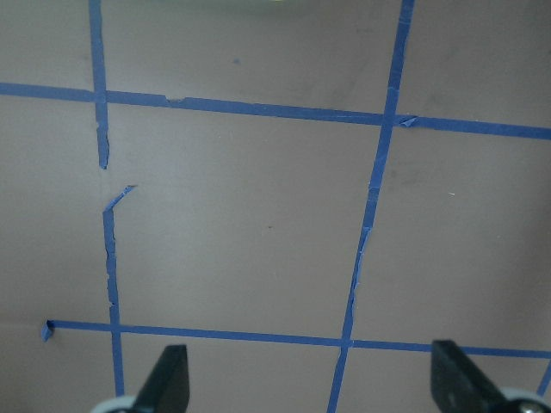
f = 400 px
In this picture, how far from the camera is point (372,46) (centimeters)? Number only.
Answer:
32.2
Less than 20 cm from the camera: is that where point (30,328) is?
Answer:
No.
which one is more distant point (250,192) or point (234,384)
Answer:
point (234,384)
